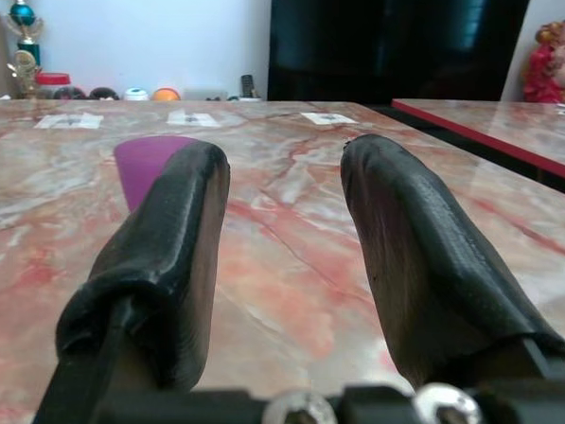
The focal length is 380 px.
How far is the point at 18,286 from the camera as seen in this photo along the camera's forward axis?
0.923 ft

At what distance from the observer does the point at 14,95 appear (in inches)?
40.84

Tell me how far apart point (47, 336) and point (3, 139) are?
48.5cm

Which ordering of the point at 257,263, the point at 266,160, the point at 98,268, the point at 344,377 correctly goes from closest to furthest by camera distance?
the point at 98,268 < the point at 344,377 < the point at 257,263 < the point at 266,160

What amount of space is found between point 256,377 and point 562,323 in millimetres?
228

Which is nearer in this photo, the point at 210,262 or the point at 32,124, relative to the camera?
the point at 210,262

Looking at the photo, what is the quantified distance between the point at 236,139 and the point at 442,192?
0.630m

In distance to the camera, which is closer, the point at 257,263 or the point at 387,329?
the point at 387,329

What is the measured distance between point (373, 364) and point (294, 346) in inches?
1.96

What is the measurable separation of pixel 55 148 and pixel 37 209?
8.55 inches

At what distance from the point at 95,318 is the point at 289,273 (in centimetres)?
25.5

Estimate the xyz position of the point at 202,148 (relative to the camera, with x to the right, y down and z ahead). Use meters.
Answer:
(-0.019, -0.015, 0.091)

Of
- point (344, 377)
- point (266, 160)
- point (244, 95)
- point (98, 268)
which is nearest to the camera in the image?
point (98, 268)

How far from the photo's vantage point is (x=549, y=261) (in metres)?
0.361

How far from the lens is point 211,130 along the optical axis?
71.9 centimetres

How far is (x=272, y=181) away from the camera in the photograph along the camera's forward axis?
0.498 m

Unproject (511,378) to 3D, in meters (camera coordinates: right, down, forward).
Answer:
(0.039, 0.028, 0.065)

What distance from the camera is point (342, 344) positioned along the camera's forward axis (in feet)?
0.824

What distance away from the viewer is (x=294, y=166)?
0.558m

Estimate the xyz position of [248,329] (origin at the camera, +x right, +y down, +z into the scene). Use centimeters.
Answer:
(-2.3, 7.9, 25.9)

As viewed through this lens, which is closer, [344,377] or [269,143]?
[344,377]

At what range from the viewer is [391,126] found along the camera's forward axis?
82.5cm

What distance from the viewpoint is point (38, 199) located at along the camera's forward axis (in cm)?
40.3
